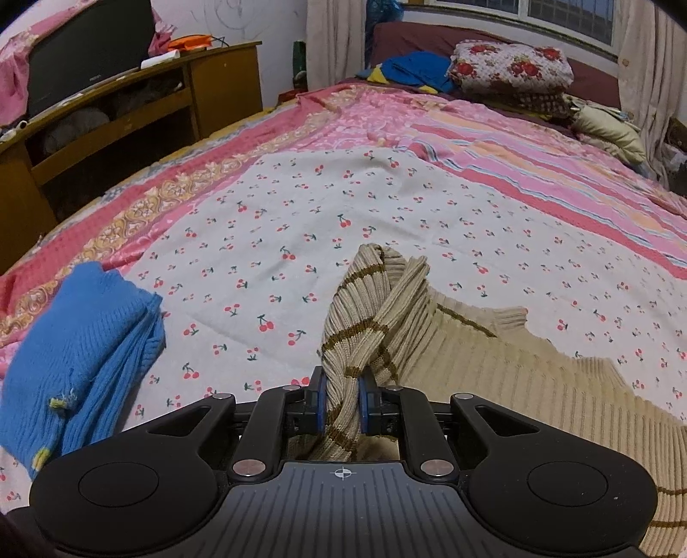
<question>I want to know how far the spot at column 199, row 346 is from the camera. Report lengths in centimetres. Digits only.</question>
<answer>24.8</answer>
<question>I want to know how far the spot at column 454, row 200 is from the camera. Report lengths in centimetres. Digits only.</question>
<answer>39.9</answer>
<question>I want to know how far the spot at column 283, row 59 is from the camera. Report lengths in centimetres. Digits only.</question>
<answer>171.0</answer>
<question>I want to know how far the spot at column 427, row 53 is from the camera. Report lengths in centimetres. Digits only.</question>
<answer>137.3</answer>
